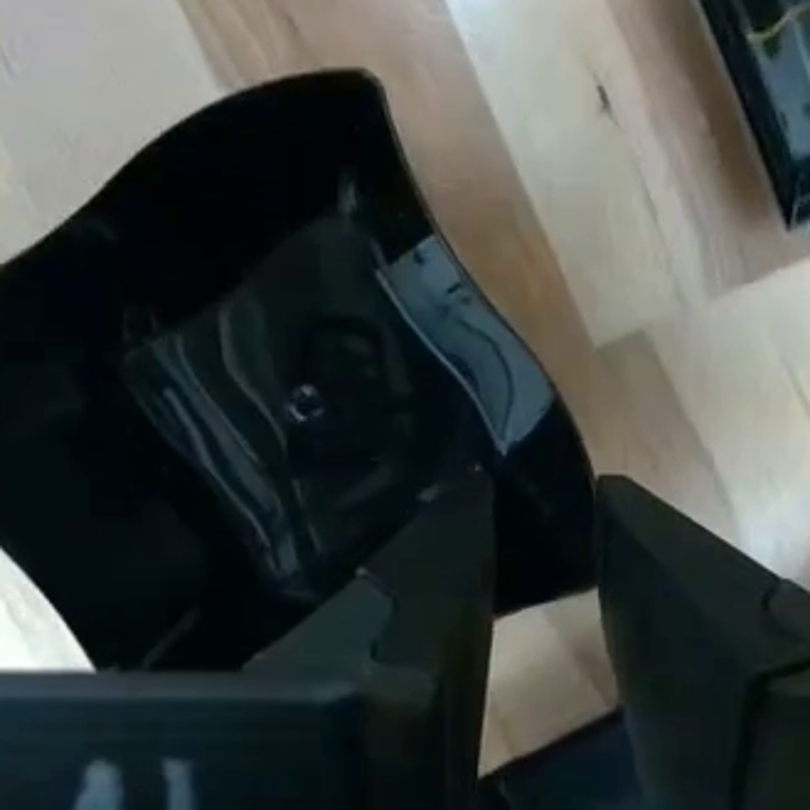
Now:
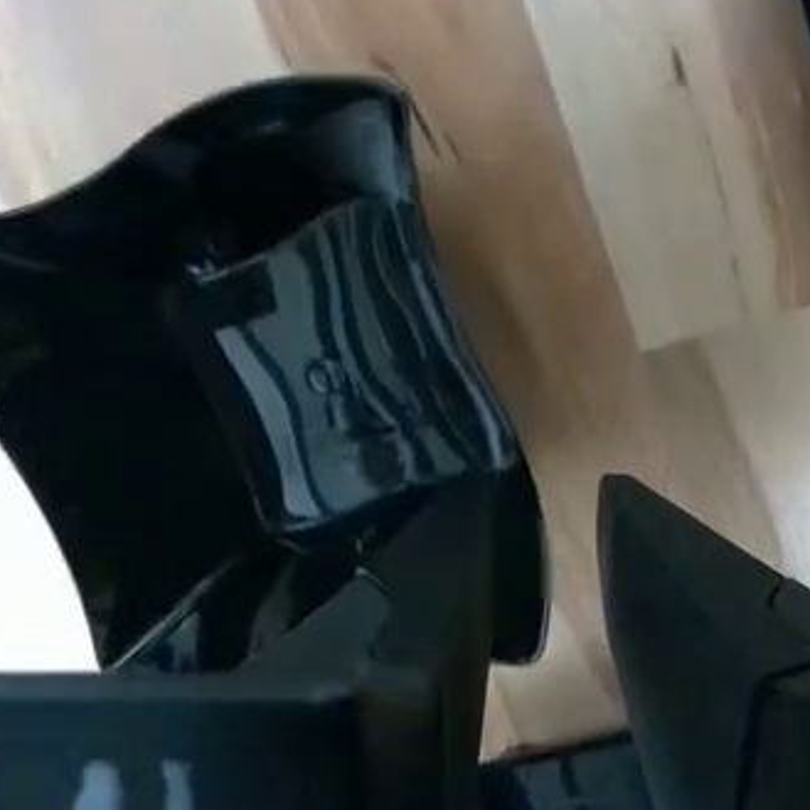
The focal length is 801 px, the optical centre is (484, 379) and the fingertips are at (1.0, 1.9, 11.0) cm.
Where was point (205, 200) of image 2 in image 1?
[181, 229]
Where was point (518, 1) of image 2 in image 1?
[459, 47]
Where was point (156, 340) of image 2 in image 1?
[110, 403]
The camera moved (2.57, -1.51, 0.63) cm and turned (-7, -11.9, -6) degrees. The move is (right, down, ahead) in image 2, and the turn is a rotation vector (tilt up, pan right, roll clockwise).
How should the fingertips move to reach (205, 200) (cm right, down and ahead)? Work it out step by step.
In image 1: (181, 229)
Lens distortion: small
With the camera's turn undone = (181, 229) rotated by (7, 11.9, 6) degrees = (375, 113)
Parallax in x = 375 − 205 = 170 px
Pixels from centre = 375 − 484 = -109 px
Depth = (focal length × move right − pixels from centre × move ahead) ÷ parallax = (801 × 2.57 − (-109) × 0.63) ÷ 170 = (2058.57 − (-68.67)) ÷ 170 = 2127.24 ÷ 170 = 12.5 cm
Right of the camera = (x − centre x) × depth ÷ focal length = (205 − 484) × 12.5 ÷ 801 = -4.4 cm
Down from the camera = (y − centre y) × depth ÷ focal length = (200 − 379) × 12.5 ÷ 801 = -2.8 cm
Offset = (right, down, depth) − fingertips = (-4.4, -2.8, 12.5) − (1.0, 1.9, 11.0) = (-5.4, -4.7, 1.5) cm
If I closed now, would that point be between the fingertips? no
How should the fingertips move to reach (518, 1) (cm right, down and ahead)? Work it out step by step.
In image 1: (459, 47)
Lens distortion: small
With the camera's turn undone = (459, 47) rotated by (7, 11.9, 6) degrees = (674, -75)
Parallax in x = 674 − 518 = 156 px
Pixels from centre = 674 − 484 = 190 px
Depth = (focal length × move right − pixels from centre × move ahead) ÷ parallax = (801 × 2.57 − 190 × 0.63) ÷ 156 = (2058.57 − 119.7) ÷ 156 = 1938.87 ÷ 156 = 12.4 cm
Right of the camera = (x − centre x) × depth ÷ focal length = (518 − 484) × 12.4 ÷ 801 = 0.5 cm
Down from the camera = (y − centre y) × depth ÷ focal length = (1 − 379) × 12.4 ÷ 801 = -5.9 cm
Offset = (right, down, depth) − fingertips = (0.5, -5.9, 12.4) − (1.0, 1.9, 11.0) = (-0.5, -7.8, 1.4) cm
If I closed now, would that point be between the fingertips? no
